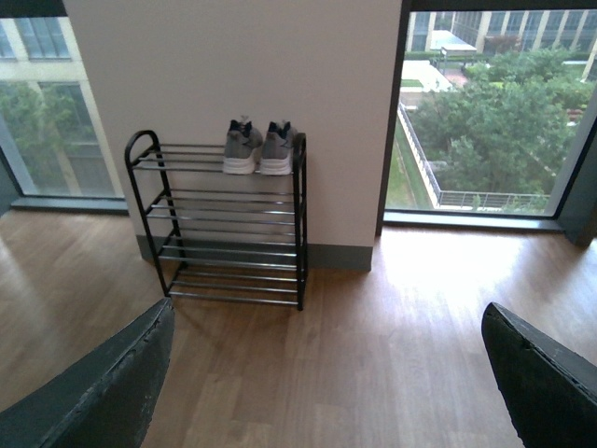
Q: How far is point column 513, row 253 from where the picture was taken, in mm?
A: 1456 mm.
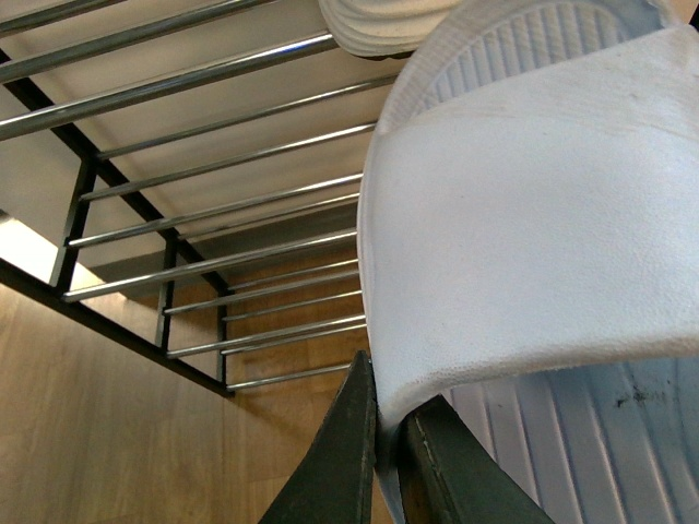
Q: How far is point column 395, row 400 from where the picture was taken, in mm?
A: 75 mm.
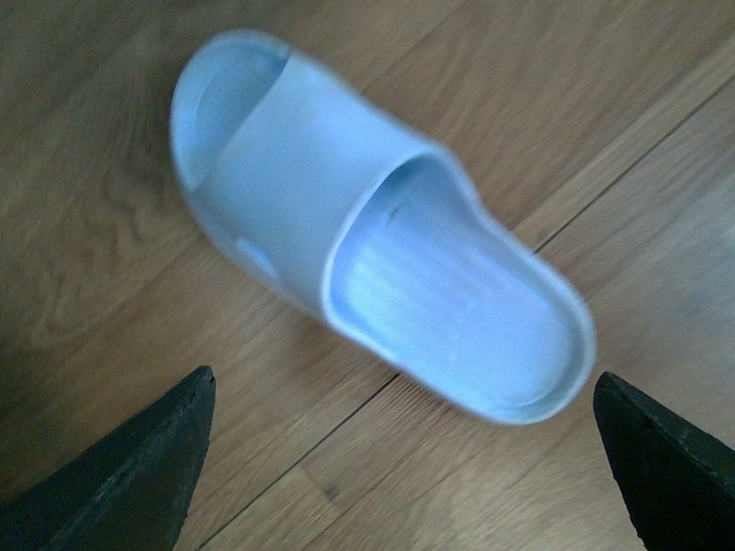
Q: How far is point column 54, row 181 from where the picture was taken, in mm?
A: 225 mm.
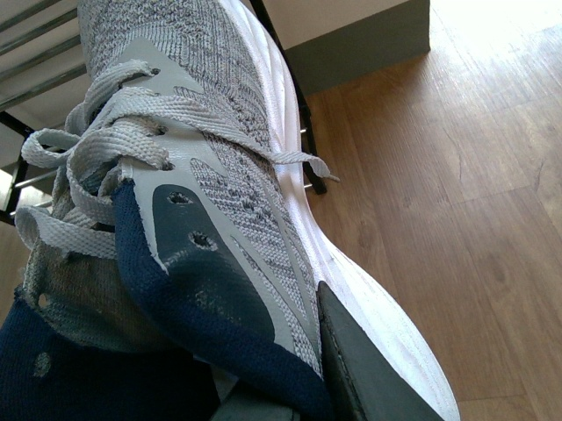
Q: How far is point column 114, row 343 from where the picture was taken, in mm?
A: 102 mm.
